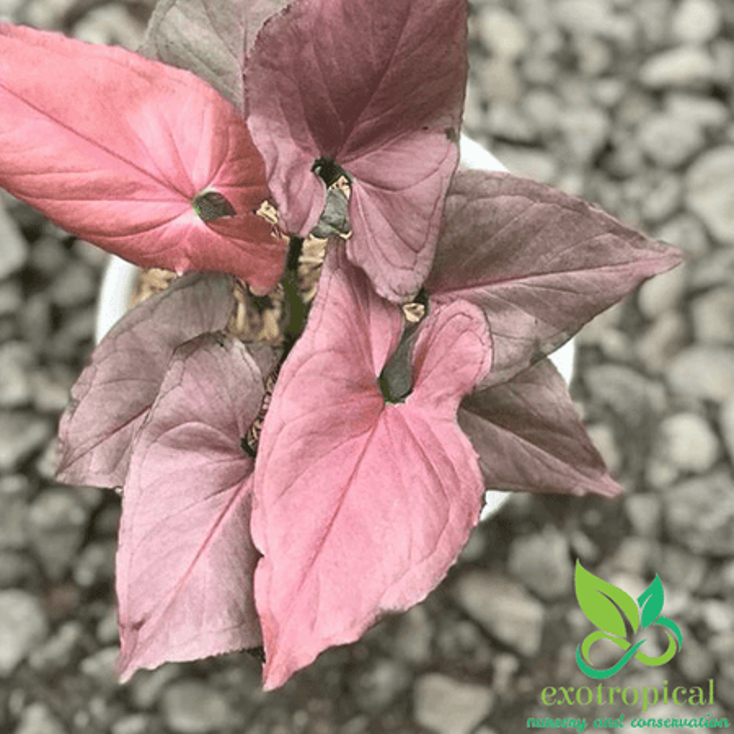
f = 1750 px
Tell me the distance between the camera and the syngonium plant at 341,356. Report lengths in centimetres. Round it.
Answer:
38 cm
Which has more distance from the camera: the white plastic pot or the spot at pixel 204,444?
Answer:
The white plastic pot
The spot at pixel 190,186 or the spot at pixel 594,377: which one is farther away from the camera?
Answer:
The spot at pixel 594,377
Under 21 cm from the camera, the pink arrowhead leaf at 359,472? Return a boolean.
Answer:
False
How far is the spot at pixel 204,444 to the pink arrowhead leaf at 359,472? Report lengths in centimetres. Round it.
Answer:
4 cm
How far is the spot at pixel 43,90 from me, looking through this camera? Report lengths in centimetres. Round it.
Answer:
38 cm
